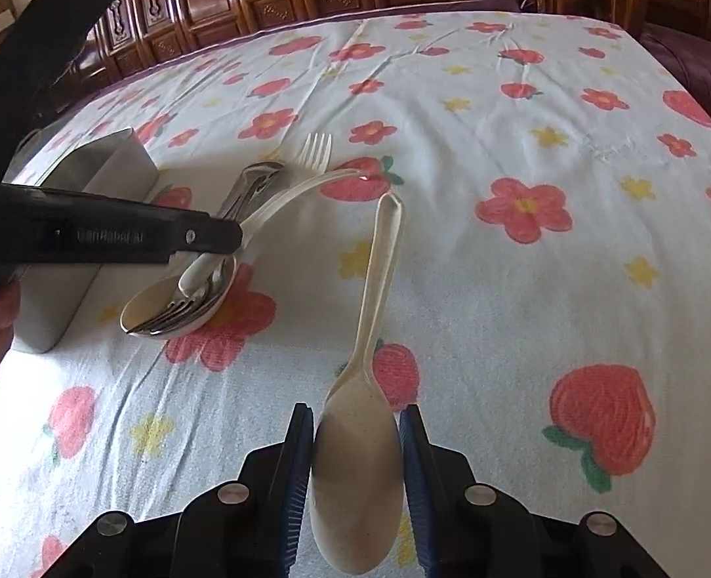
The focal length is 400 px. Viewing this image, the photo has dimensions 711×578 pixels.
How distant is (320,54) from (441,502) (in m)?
0.518

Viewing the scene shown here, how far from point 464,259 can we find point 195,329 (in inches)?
5.52

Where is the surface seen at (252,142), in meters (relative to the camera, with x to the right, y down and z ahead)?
(-0.089, -0.129, 0.330)

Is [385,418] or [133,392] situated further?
[133,392]

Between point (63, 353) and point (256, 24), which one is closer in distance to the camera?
point (63, 353)

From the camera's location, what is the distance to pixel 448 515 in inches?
2.73

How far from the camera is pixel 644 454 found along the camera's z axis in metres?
0.120

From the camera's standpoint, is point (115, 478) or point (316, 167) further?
point (316, 167)

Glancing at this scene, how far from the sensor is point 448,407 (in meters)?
0.154

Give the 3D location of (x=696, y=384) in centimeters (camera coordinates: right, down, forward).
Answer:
(15.3, 3.9, 12.9)

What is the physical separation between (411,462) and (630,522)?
100 millimetres

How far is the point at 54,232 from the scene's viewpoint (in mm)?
98

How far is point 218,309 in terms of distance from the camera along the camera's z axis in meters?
0.214

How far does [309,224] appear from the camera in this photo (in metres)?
0.242

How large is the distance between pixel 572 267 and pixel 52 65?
237mm

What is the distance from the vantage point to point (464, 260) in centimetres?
19.9

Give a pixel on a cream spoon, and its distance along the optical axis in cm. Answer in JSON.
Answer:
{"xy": [359, 467], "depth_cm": 10.2}

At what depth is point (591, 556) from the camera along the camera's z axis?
0.052 meters
